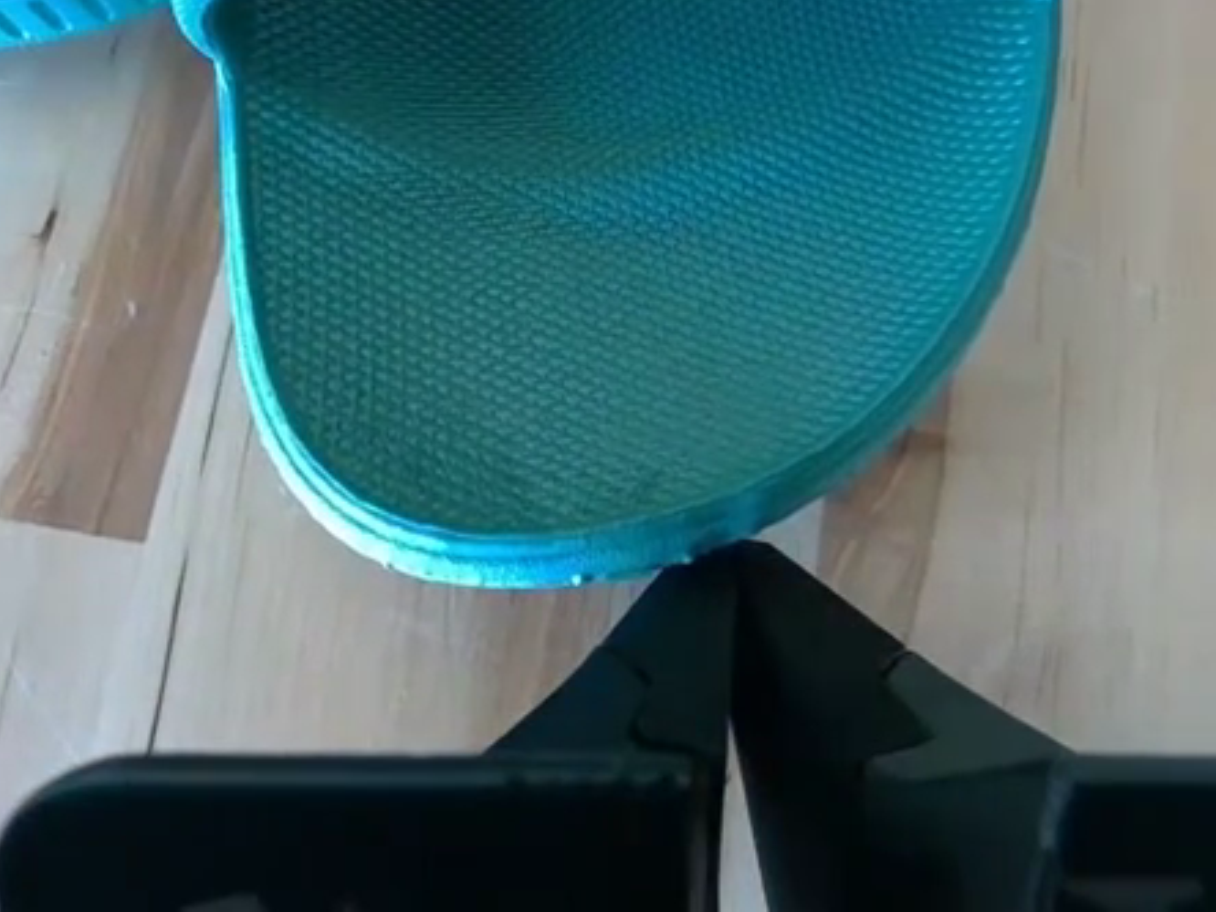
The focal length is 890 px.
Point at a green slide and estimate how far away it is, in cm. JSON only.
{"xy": [628, 256], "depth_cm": 11.0}
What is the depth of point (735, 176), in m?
0.114
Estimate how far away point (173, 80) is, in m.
0.130
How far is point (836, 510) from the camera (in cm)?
12.1
